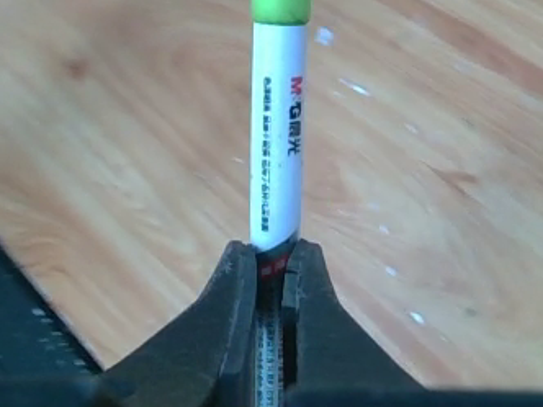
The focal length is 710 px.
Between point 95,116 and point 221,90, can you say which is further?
point 95,116

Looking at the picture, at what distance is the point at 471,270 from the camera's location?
1.095ft

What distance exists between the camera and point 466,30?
36.1cm

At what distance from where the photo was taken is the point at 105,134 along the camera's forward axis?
1.460 ft

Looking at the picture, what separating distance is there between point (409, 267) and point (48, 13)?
31.2 cm

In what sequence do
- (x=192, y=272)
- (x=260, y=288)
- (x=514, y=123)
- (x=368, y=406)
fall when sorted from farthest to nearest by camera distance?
(x=192, y=272) > (x=514, y=123) > (x=260, y=288) > (x=368, y=406)

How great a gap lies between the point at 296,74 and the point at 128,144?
321mm

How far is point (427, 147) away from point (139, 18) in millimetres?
213

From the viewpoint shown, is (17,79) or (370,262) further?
(17,79)

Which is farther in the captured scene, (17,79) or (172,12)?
(17,79)

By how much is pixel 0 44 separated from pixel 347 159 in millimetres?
281

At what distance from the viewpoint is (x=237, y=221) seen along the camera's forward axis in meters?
0.392

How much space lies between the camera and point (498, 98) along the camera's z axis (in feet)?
1.136

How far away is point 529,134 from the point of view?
33.6 centimetres

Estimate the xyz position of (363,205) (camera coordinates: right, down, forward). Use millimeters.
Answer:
(48, 1, 364)

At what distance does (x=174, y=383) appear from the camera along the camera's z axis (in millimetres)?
79

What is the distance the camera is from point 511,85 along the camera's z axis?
345mm

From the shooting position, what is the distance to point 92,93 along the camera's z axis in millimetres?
457

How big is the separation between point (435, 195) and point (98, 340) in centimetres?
20.8

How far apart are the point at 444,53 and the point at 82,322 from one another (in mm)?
256

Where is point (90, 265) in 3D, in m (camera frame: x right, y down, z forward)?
(-0.107, 0.036, 0.427)

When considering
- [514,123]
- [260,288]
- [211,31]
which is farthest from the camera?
[211,31]

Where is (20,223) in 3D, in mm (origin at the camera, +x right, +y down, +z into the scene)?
(-159, 12, 457)
